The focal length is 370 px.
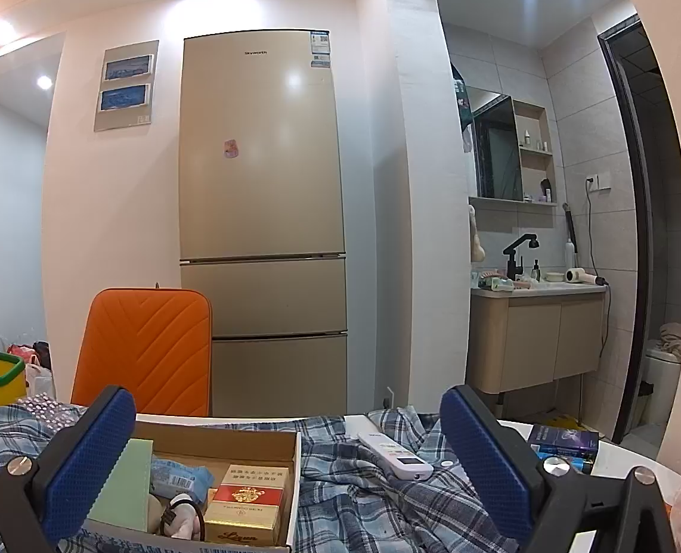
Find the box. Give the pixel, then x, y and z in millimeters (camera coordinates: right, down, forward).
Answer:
[194,552], at (-96, 199, 191)

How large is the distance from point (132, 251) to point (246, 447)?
4.746 feet

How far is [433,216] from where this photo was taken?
50.05 inches

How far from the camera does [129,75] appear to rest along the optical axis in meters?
1.428

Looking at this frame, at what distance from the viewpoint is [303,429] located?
0.475m

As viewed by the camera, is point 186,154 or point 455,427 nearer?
point 455,427

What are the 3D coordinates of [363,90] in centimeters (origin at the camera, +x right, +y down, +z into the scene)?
(13.7, -91.3, 164.6)

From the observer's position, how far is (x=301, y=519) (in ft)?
0.925

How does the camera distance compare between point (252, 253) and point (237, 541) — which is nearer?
point (237, 541)

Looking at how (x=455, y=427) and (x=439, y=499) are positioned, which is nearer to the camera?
(x=455, y=427)

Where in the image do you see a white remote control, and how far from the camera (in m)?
(393, 454), 0.352 m

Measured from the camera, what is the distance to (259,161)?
3.567 feet

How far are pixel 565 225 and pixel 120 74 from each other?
258.4cm

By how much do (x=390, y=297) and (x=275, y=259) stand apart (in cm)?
59.0

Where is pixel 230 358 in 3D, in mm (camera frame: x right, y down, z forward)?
(-344, 261, 1101)

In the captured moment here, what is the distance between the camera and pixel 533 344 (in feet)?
4.469

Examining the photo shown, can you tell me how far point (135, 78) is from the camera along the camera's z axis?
56.51 inches

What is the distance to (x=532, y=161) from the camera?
178.8cm

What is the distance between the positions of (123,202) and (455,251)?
1.465m
